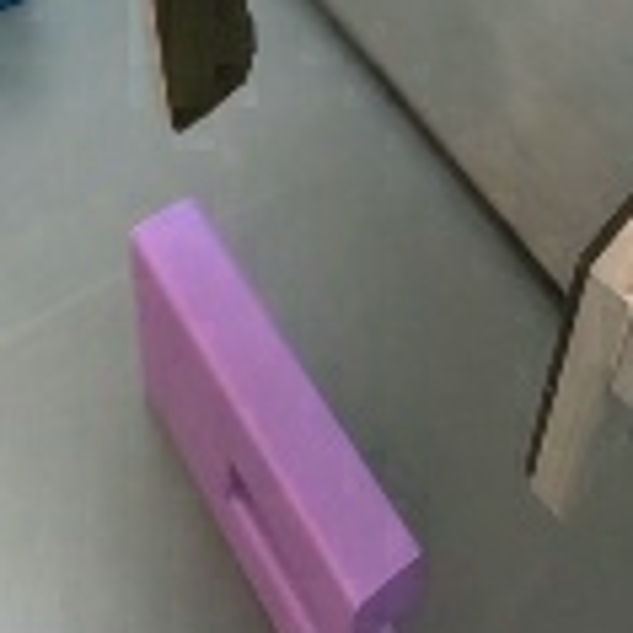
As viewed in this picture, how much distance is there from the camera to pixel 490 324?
292 mm

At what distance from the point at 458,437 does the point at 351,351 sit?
0.137 feet

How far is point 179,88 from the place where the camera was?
0.160 metres

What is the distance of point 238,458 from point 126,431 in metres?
0.061

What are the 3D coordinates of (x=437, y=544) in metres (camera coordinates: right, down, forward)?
(0.036, 0.051, 0.246)

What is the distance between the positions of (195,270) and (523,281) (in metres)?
0.135

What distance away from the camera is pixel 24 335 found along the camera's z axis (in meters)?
0.271

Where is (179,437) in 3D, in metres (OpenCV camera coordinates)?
(-0.040, 0.027, 0.247)

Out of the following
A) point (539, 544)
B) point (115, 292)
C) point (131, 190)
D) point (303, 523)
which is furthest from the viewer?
point (131, 190)

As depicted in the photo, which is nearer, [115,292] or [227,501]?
[227,501]

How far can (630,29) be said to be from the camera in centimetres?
28.9

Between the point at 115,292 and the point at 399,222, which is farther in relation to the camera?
the point at 399,222

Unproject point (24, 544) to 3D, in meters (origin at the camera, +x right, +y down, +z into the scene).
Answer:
(-0.083, 0.048, 0.234)

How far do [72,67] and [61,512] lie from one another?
0.157m

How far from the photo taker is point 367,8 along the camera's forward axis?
35.5cm

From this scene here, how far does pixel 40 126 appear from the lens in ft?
1.059

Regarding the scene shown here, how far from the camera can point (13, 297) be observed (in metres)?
0.279

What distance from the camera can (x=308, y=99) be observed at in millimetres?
345

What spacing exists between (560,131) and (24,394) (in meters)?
0.193

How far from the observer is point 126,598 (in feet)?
0.750

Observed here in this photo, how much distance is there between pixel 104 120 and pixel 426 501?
0.168m

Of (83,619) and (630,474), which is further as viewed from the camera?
(630,474)

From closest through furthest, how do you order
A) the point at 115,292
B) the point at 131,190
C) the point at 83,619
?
1. the point at 83,619
2. the point at 115,292
3. the point at 131,190
